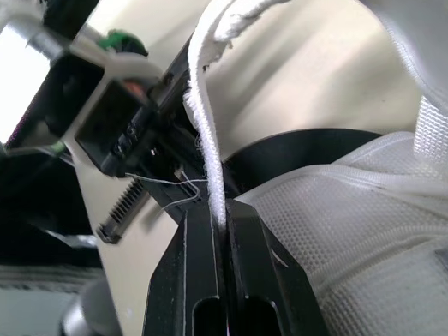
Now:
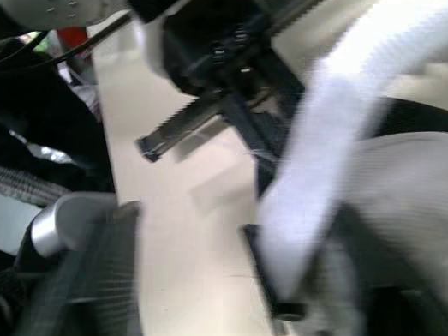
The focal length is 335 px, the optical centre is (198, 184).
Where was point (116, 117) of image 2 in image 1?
[93, 206]
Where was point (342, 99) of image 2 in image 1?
moved
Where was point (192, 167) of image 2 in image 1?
[158, 236]
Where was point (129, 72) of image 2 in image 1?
hidden
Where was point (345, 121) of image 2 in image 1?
moved
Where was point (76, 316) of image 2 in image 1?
on the gripper
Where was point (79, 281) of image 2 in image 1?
on the gripper
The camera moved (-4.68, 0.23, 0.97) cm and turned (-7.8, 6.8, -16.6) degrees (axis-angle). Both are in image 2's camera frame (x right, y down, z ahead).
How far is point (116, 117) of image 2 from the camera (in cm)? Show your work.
In image 1: (93, 206)
Lens distortion: small
Without the rotation = (93, 206) rotated by (7.8, -6.8, 16.6) degrees = (52, 122)
Parallax in x = 52 - 116 = -64 px
Pixels from centre = 52 - 198 = -146 px
Depth = (focal length · move right - pixels from centre · move ahead) / parallax = (335 · (-4.68) - (-146) · 0.97) / (-64) = (-1567.8 - (-141.62)) / (-64) = -1426.18 / (-64) = 22.3 cm
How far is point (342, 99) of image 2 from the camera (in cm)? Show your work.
In image 1: it moved, so can't triangulate
Depth by eye ≈ 7.0 cm
